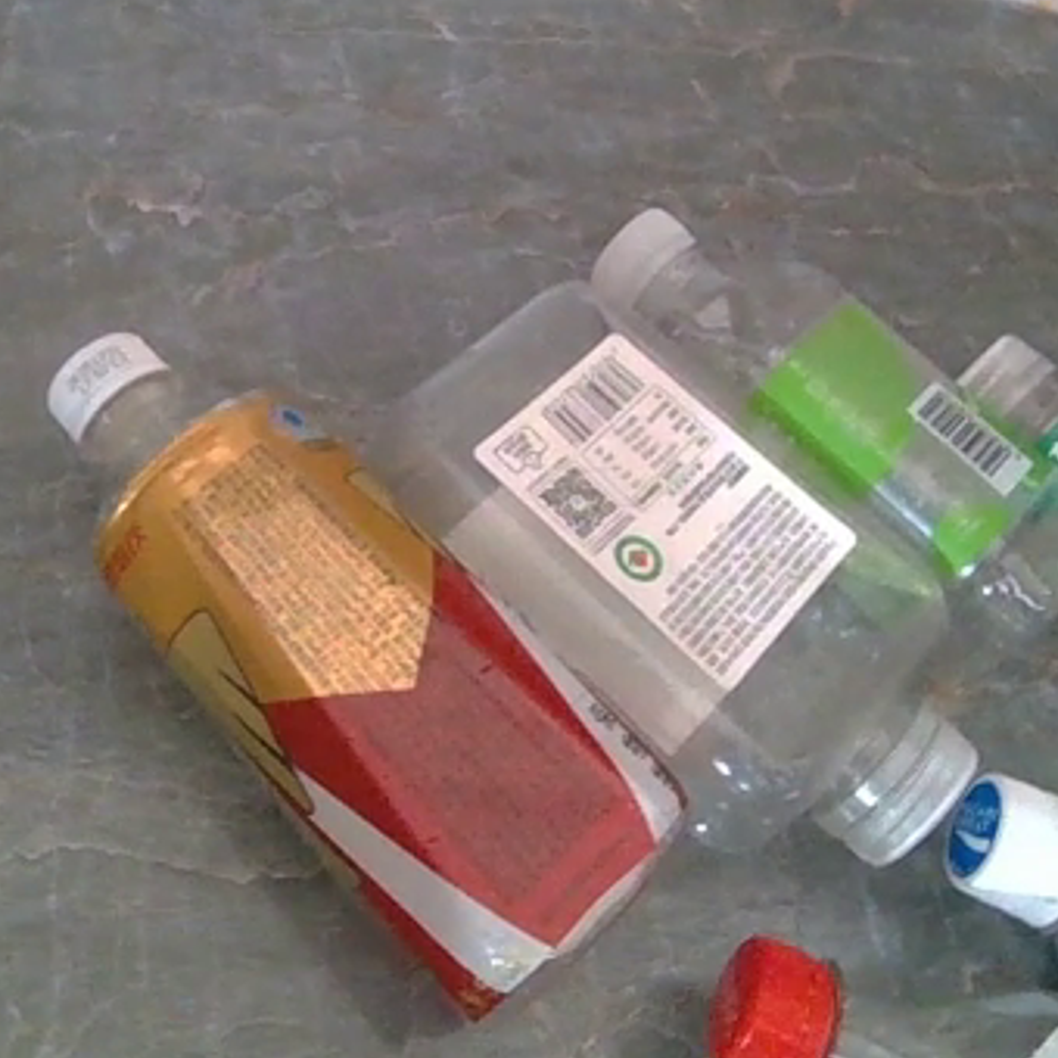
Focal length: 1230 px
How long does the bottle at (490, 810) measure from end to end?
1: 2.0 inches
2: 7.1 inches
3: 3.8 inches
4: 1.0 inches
2: 7.1 inches
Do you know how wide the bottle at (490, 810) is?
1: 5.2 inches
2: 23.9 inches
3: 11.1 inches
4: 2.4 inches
4: 2.4 inches
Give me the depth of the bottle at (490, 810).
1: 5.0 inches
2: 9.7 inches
2: 9.7 inches
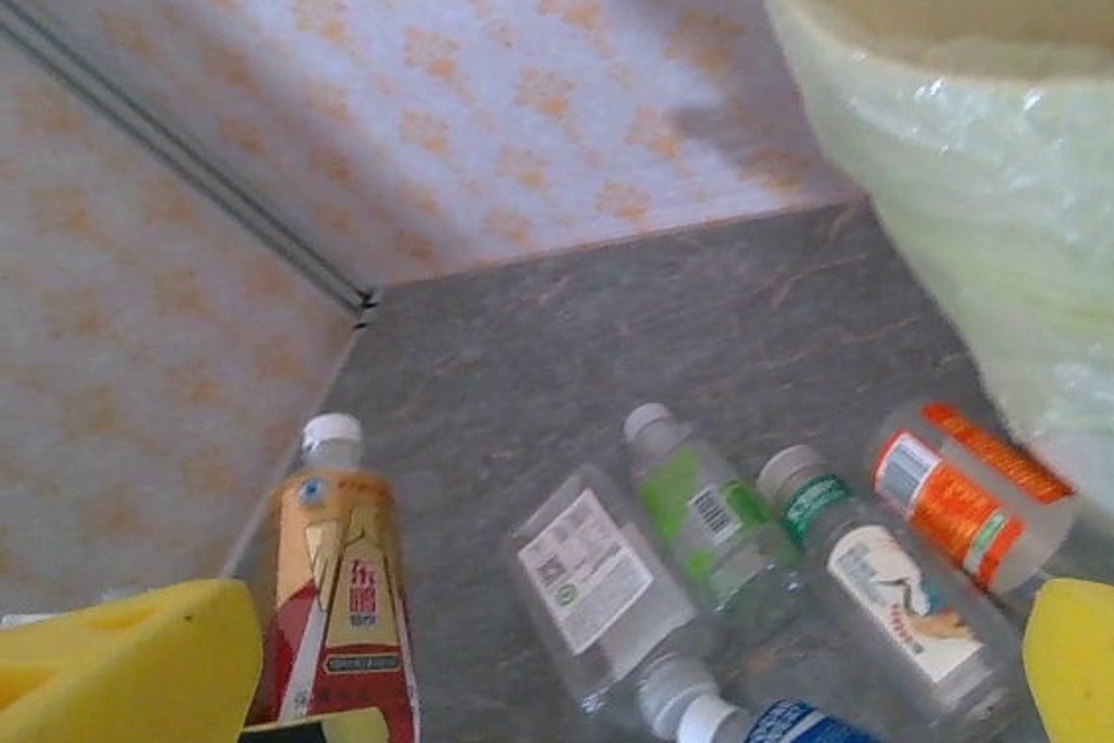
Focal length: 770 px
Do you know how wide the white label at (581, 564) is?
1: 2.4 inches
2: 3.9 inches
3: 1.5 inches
1: 2.4 inches
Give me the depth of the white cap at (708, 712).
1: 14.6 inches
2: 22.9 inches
1: 14.6 inches
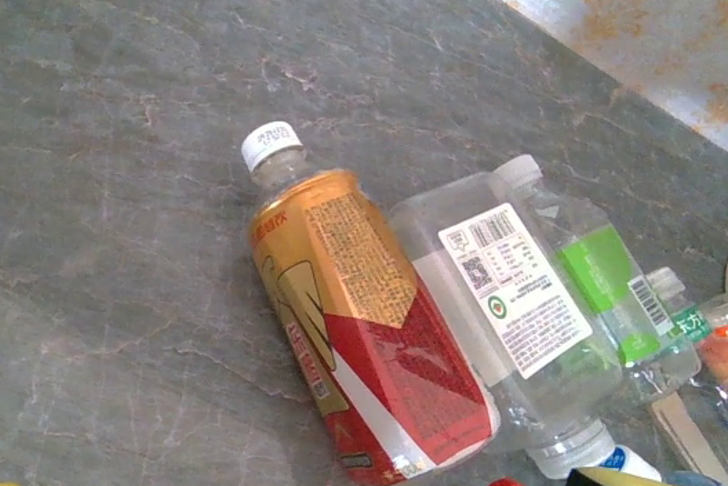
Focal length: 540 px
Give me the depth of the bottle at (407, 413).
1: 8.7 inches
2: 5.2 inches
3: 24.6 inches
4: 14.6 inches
1: 8.7 inches
